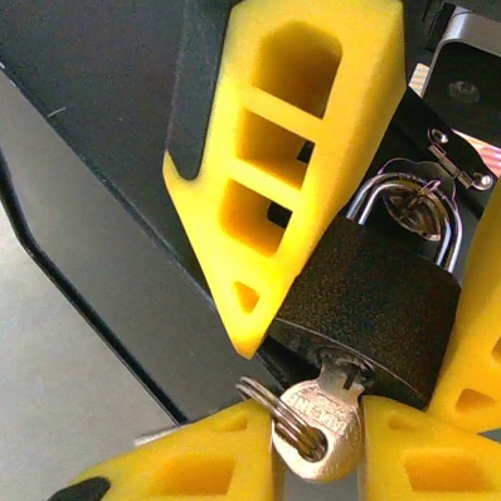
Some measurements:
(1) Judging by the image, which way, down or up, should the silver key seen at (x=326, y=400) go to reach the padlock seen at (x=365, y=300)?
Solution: up
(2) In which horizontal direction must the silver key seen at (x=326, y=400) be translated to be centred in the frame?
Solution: left
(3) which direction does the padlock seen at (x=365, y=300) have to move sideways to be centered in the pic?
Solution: left
